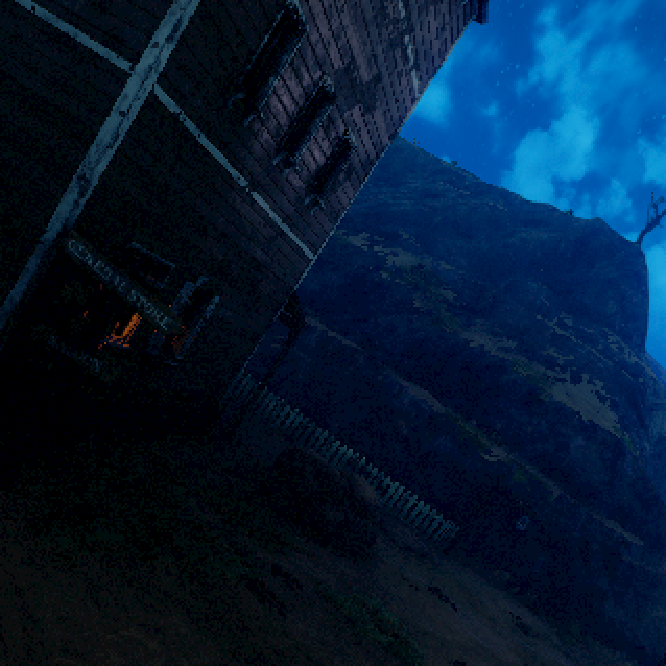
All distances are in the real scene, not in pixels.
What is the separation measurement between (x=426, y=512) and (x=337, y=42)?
46.2 feet

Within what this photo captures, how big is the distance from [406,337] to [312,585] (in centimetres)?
2083

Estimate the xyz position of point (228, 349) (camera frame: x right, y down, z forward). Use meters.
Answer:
(-2.27, 0.44, 14.38)

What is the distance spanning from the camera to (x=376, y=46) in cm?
1267

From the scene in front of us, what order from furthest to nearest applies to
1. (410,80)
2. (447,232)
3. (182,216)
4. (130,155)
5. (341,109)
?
(447,232)
(410,80)
(341,109)
(182,216)
(130,155)

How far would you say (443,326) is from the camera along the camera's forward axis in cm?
3268

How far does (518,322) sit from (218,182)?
98.7 feet

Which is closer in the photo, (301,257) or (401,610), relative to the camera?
(401,610)

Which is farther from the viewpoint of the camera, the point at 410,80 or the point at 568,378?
the point at 568,378

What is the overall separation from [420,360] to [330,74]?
20.1 meters

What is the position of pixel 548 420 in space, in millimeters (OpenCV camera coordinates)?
(8841, 3830, 28193)

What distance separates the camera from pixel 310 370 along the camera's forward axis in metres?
25.8

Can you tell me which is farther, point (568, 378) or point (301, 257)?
point (568, 378)

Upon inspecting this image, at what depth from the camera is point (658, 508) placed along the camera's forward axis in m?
28.0

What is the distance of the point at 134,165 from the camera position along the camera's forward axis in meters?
8.63

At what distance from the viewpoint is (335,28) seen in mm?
11083

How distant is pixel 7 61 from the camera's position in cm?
846

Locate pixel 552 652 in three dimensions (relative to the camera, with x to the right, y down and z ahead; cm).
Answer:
(610, 892, 1781)

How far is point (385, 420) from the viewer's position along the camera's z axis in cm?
2455

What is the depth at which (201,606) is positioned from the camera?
26.1ft

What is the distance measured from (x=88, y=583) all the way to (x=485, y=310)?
110ft

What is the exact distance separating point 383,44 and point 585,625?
65.3 ft

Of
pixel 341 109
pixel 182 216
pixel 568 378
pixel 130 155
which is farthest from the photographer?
pixel 568 378
